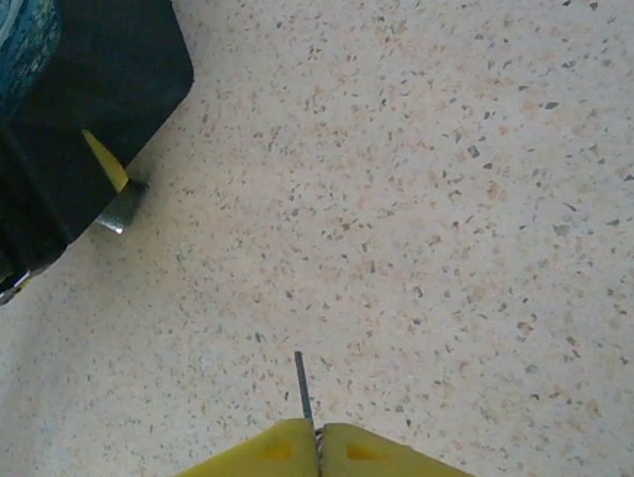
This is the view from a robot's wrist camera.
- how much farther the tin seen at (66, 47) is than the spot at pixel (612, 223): 0.077 m
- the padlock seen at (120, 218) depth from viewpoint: 0.333 m
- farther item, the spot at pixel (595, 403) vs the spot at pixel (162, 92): the spot at pixel (162, 92)
